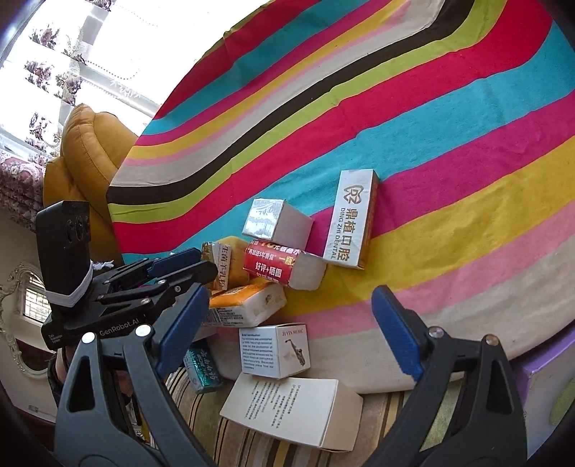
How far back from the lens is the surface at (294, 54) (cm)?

Roughly 35.8 centimetres.

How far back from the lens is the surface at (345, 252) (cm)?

Roughly 15.6 centimetres.

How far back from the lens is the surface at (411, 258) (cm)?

Roughly 13.8 centimetres.

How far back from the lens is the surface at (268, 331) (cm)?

Roughly 14.4 centimetres.

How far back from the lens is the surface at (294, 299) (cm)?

Roughly 18.8 centimetres.

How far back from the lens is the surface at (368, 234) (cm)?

Roughly 15.8 centimetres.

